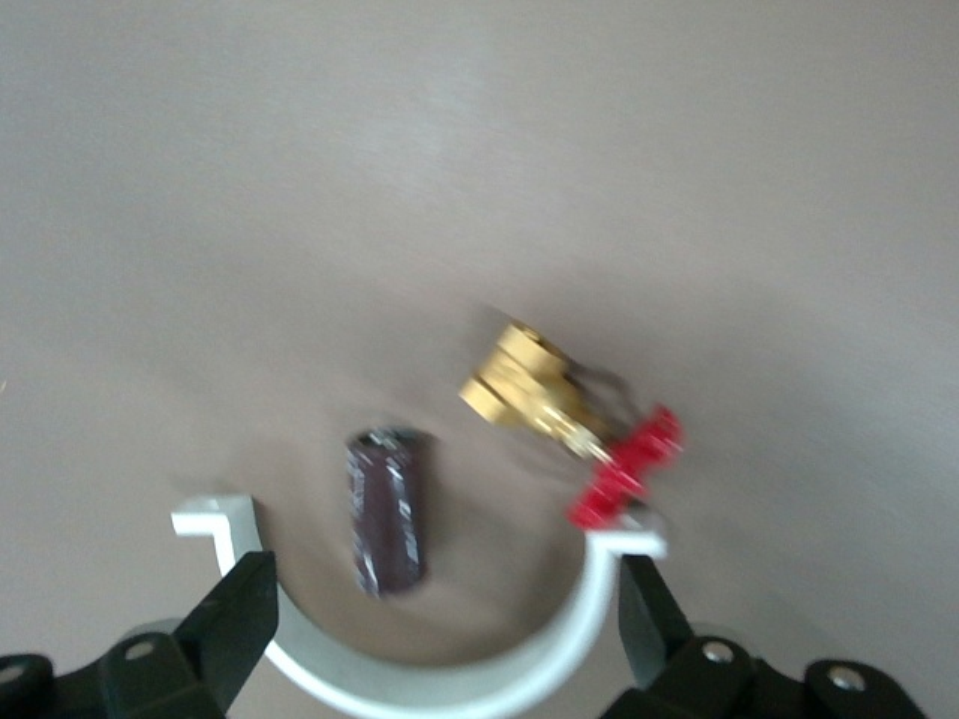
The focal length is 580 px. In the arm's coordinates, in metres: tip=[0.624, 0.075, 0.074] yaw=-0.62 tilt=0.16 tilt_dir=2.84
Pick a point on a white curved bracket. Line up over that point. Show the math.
White curved bracket: at (354, 682)
Spot straight below the gripper: (487, 489)
Offset right in the image ≈ -0.058 m
Offset up in the image ≈ -0.086 m
Image right, in the arm's axes = (cos(yaw), sin(yaw)) = (cos(-0.62), sin(-0.62)) = (0.814, -0.581)
Image up, in the arm's axes = (-sin(yaw), cos(yaw)) = (0.581, 0.814)
Move = offset right × image right + offset up × image up = -0.058 × (0.814, -0.581) + (-0.086) × (0.581, 0.814) = (-0.097, -0.036) m
New position = tip + move = (0.624, 0.075) + (-0.097, -0.036) = (0.527, 0.039) m
Length of the move = √((-0.097)² + (-0.036)²) = 0.103 m
Lined up before the move (within 0.02 m)? 0.103 ≥ 0.02, so no
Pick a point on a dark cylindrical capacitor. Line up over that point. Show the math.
Dark cylindrical capacitor: at (384, 457)
Spot straight below the gripper: (487, 489)
Offset right in the image ≈ -0.035 m
Offset up in the image ≈ 0.020 m
Image right, in the arm's axes = (cos(yaw), sin(yaw)) = (cos(-0.62), sin(-0.62)) = (0.814, -0.581)
Image up, in the arm's axes = (-sin(yaw), cos(yaw)) = (0.581, 0.814)
Move = offset right × image right + offset up × image up = -0.035 × (0.814, -0.581) + 0.020 × (0.581, 0.814) = (-0.017, 0.037) m
New position = tip + move = (0.624, 0.075) + (-0.017, 0.037) = (0.607, 0.112) m
Length of the move = √((-0.017)² + 0.037²) = 0.041 m
Lined up before the move (within 0.02 m)? 0.041 ≥ 0.02, so no
